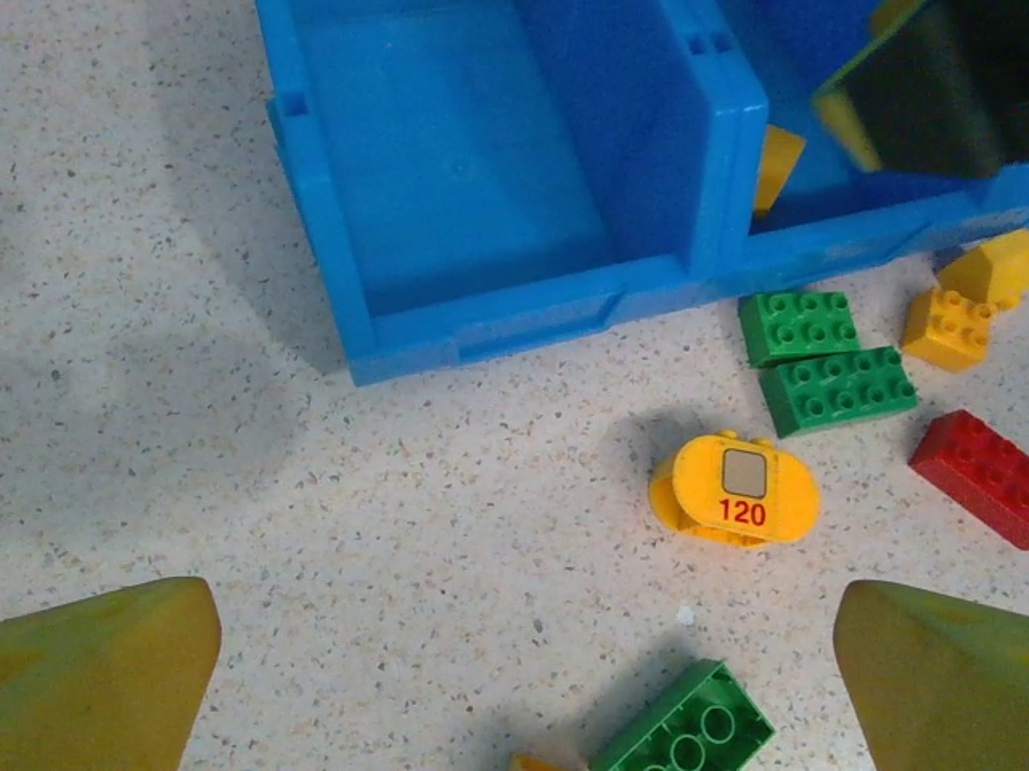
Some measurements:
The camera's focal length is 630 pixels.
For the green lego at 701,726 to be kept by the crop, which half of the frame should be trimmed off, left or right?

left

To crop this photo so the green lego at 701,726 is cut out but the yellow brick at 949,325 stays in, which side should be trimmed: left or right?

left

In image coordinates where y increases downward, which object has the smaller y value: the yellow brick at 949,325 or the green lego at 701,726?

the yellow brick

